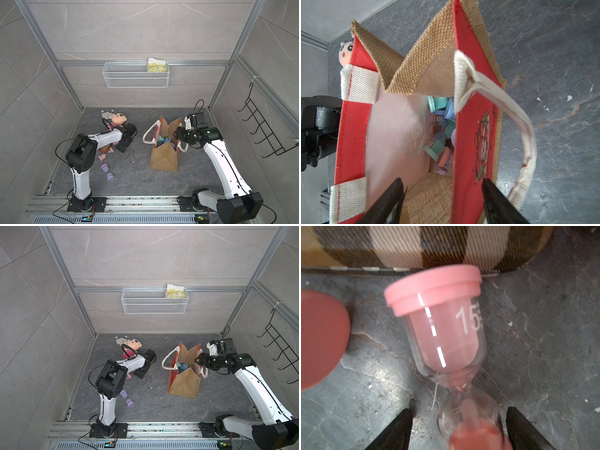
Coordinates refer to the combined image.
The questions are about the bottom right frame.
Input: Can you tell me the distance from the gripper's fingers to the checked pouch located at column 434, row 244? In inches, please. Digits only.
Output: 3.8
